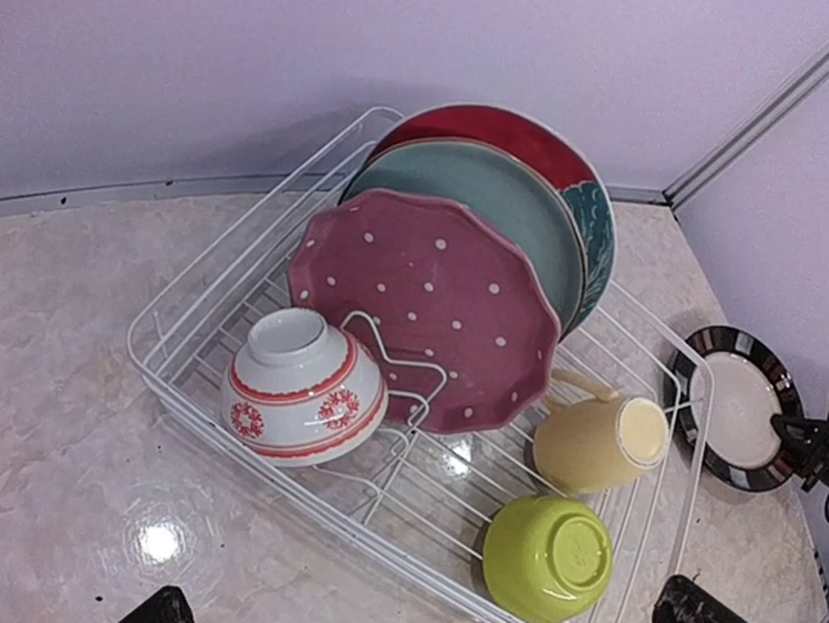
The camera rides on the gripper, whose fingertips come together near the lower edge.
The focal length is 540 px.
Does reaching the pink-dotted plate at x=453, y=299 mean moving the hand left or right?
right
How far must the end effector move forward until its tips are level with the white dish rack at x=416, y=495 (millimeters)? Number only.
267
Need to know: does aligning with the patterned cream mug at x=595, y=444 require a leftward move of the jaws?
nope
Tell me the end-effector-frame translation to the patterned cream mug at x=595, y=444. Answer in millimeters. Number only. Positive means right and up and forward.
(137, -149, 257)
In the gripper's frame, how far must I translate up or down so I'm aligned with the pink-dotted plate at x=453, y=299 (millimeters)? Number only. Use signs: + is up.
-38
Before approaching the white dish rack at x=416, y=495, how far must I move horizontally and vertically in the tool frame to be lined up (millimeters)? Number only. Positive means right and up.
(1, -203)
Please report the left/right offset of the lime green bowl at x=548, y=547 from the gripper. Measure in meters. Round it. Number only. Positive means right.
0.10
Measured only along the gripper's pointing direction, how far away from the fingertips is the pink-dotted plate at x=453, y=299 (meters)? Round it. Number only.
0.27
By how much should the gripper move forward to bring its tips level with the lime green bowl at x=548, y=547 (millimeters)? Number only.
204
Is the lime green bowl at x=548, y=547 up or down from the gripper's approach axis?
down
